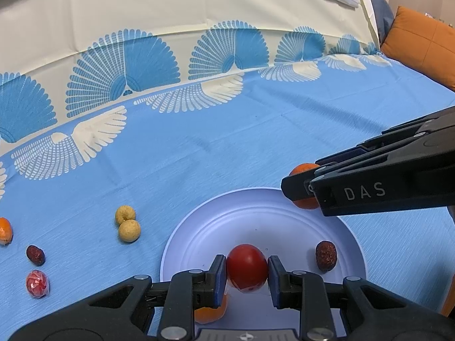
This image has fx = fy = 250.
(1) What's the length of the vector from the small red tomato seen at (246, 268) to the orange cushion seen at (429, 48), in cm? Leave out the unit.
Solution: 145
